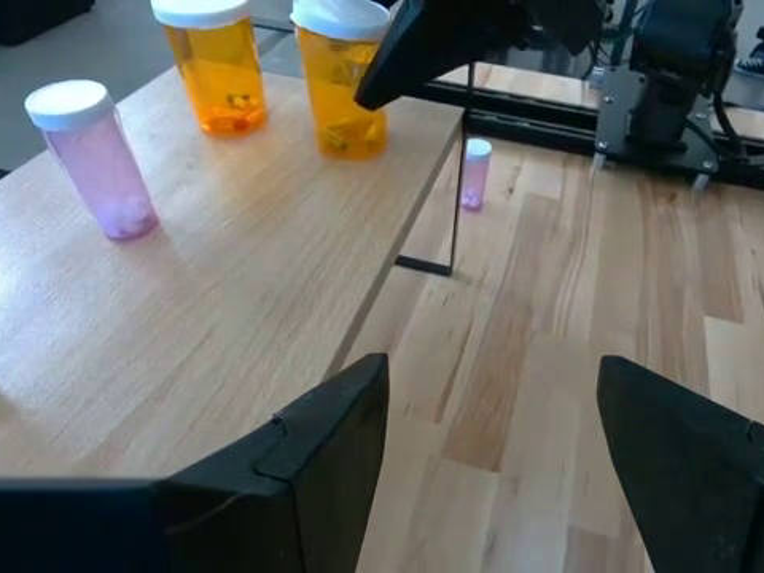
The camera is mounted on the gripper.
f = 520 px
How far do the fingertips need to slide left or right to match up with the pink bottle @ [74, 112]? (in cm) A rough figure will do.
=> left: 15
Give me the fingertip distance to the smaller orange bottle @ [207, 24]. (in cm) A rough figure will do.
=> 23
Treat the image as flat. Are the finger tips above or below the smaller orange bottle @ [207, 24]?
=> below
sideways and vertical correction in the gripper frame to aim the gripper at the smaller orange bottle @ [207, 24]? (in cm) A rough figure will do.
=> left: 13, up: 9
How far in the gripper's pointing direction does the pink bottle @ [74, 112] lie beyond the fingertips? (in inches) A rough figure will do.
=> 4
